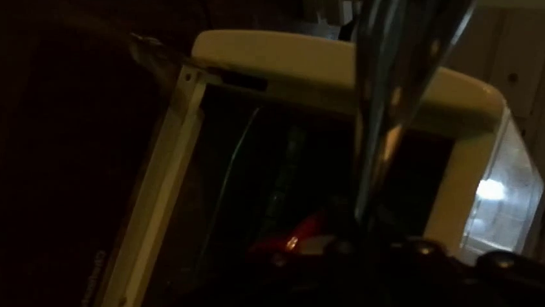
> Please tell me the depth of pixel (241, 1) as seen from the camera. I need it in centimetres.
Approx. 34.8 centimetres
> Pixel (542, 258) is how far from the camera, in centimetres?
Approx. 166.4 centimetres
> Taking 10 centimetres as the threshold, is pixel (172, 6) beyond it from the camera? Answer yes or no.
Yes
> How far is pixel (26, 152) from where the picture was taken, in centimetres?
Approx. 24.6 centimetres
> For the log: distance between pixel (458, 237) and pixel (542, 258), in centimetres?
Approx. 174.0 centimetres
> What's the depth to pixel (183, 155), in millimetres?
Approx. 289 millimetres
